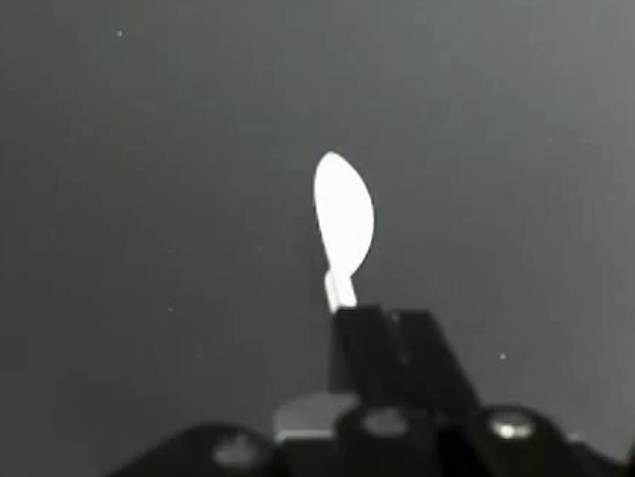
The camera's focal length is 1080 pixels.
Say the depth of point column 398, row 330. Use centimeters.
Answer:
The range from the camera to point column 398, row 330 is 16.1 cm.
Depth of point column 412, row 354 from the viewer? Use centimeters.
Answer:
The distance from the camera to point column 412, row 354 is 15.3 cm.
Estimate the distance between the camera and point column 72, row 317. Use centimeters.
Answer:
Seen from the camera, point column 72, row 317 lies at a depth of 40.7 cm.
Can you tell how far point column 489, row 207 is from the camera? Use centimeters.
Answer:
From where the picture was taken, point column 489, row 207 is about 38.5 cm away.
Judging from the image, how far is point column 398, row 330 from point column 52, row 254? Use centimeters.
Answer:
A straight line from point column 398, row 330 to point column 52, row 254 would be 27.2 cm long.
Point column 6, row 107 to point column 412, row 354, how far? Use centimeters.
Answer:
A straight line from point column 6, row 107 to point column 412, row 354 would be 29.7 cm long.
Find the depth of point column 6, row 107. Use centimeters.
Answer:
The distance from the camera to point column 6, row 107 is 41.0 cm.
